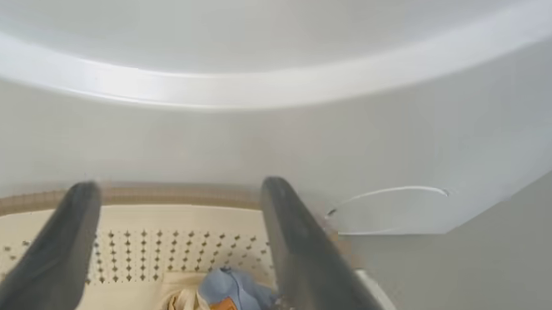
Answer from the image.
The distance between the lens and the spot at x=9, y=110 is 7.7 inches.
From the viewpoint of this photo, the spot at x=131, y=95 is 8.4 inches away.
Looking through the camera, the spot at x=322, y=41 is about 8.7 inches away.
Checking the spot at x=184, y=21 against the spot at x=256, y=138, the one with less depth is the spot at x=184, y=21.
The image puts the spot at x=315, y=60 at a depth of 9.1 inches.
